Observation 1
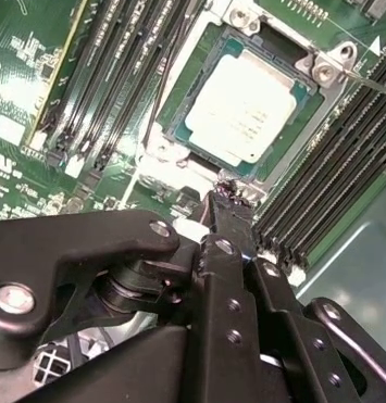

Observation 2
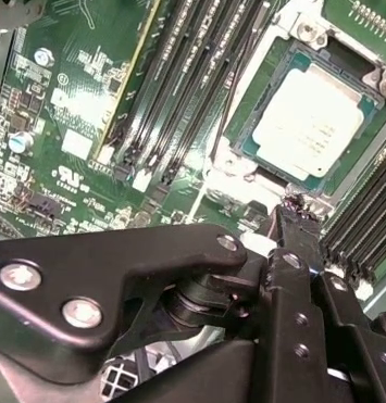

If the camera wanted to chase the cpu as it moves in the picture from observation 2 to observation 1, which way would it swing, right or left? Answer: Left.
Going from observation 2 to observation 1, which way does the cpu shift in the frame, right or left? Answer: Left.
